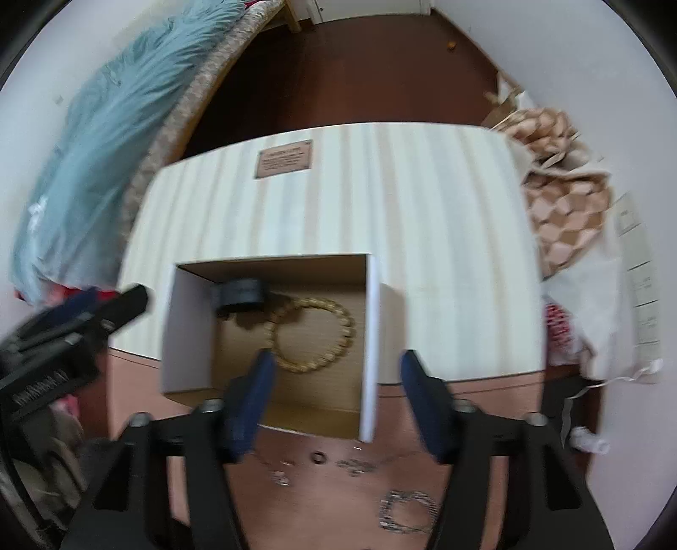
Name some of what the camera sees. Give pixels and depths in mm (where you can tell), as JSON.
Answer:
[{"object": "open white box", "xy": [372, 339], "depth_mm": 153}, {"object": "striped cream cloth", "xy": [339, 191], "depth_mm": 263}, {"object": "tan bead bracelet", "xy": [313, 334]}, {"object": "silver chain bracelet", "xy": [408, 510]}, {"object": "black watch", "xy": [239, 294], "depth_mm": 198}]

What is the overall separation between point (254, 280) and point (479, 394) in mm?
211

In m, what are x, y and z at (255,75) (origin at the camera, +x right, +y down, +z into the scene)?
(-0.494, -1.290, 1.138)

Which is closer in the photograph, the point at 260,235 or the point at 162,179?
the point at 260,235

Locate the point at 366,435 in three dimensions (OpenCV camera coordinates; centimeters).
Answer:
(1.8, 8.9, 13.9)

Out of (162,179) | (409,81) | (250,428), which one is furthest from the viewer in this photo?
(409,81)

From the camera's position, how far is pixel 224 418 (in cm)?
7.1

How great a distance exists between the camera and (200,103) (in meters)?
0.510

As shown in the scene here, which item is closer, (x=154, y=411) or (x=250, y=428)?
(x=250, y=428)

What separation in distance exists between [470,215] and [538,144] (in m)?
0.465

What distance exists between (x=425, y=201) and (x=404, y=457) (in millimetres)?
241

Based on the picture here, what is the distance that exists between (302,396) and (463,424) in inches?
7.01

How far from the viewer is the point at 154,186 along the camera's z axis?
0.359 m

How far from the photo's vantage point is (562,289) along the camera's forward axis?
424 mm

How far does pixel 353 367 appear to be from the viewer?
0.217m

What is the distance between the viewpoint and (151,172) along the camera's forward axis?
423 millimetres

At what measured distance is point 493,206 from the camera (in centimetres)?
22.3

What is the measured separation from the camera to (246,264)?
0.640 feet
